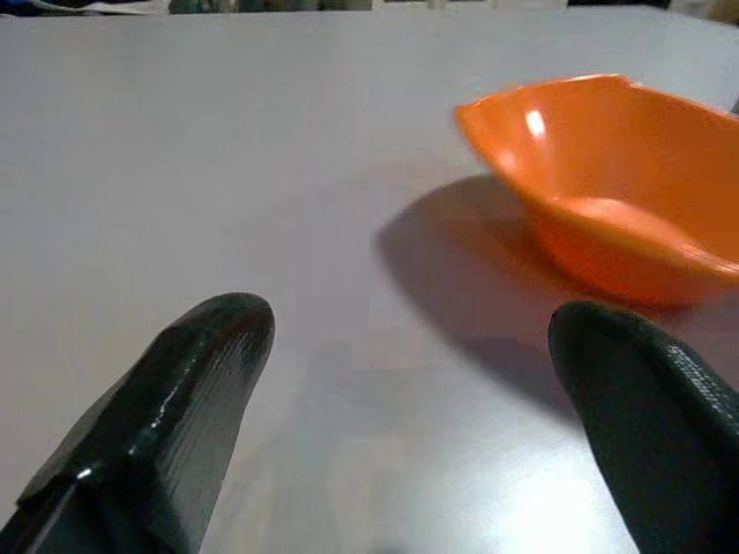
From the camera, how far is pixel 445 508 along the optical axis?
0.134m

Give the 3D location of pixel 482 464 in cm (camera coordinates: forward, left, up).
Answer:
(14.5, -3.3, -5.8)

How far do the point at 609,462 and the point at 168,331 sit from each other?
79mm

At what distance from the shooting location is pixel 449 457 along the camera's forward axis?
0.146 m

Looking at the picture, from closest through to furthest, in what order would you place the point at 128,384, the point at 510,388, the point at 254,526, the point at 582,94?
the point at 128,384 → the point at 254,526 → the point at 510,388 → the point at 582,94

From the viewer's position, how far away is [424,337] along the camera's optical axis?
0.608 ft

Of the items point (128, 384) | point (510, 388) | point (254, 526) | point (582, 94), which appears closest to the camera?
point (128, 384)

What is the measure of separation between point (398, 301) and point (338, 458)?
0.075 metres

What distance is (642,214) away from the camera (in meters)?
0.260

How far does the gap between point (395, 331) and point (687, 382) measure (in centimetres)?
12.5

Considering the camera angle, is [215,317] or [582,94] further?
[582,94]

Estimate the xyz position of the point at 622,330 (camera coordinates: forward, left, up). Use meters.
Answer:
(0.080, -0.042, -0.009)

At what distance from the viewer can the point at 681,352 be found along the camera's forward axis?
0.072 m

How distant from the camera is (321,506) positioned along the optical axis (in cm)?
13.1

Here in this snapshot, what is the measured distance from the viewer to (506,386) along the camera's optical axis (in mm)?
169

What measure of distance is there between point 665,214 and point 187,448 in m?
0.273

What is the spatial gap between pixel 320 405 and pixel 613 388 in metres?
0.099

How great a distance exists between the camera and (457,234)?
0.781 feet

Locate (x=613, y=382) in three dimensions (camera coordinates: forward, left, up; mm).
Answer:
(81, -41, -18)

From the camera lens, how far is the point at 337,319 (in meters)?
0.188

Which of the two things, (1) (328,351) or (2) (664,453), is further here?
(1) (328,351)

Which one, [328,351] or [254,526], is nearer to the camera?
[254,526]

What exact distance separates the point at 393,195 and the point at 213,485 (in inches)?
8.10
